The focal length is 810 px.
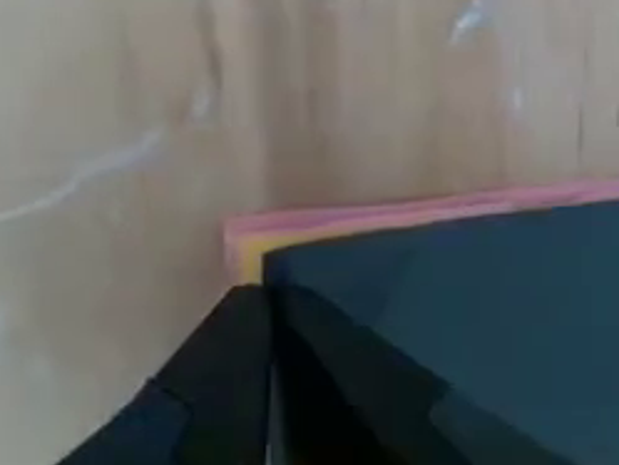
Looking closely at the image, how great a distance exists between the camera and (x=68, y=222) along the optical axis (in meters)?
0.109

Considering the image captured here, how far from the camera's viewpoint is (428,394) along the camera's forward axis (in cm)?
7.5

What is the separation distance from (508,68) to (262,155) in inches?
1.48

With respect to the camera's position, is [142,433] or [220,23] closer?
[142,433]

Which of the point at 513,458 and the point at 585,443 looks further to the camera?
the point at 585,443

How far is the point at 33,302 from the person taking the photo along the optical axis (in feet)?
0.362

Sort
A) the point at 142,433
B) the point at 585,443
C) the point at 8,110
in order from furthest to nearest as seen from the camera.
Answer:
the point at 585,443, the point at 8,110, the point at 142,433

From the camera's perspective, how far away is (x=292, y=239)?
0.116 metres

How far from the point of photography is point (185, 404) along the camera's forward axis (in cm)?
6.9

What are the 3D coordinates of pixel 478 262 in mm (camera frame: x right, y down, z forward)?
(24, 4, 121)

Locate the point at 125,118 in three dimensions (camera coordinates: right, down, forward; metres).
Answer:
(-0.025, -0.016, 0.108)

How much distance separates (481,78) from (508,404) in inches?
1.88

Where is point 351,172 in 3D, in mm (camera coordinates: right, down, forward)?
(6, -9, 117)

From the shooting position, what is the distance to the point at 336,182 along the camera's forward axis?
0.382ft

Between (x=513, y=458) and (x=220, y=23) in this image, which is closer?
(x=513, y=458)

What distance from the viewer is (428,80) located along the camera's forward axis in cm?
11.6

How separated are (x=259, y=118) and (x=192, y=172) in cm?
1.2

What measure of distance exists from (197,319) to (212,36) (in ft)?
0.132

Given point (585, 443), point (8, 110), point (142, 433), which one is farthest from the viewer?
point (585, 443)

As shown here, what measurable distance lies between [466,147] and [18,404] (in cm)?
7.4

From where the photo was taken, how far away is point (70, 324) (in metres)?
0.112

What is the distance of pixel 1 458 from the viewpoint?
114 mm
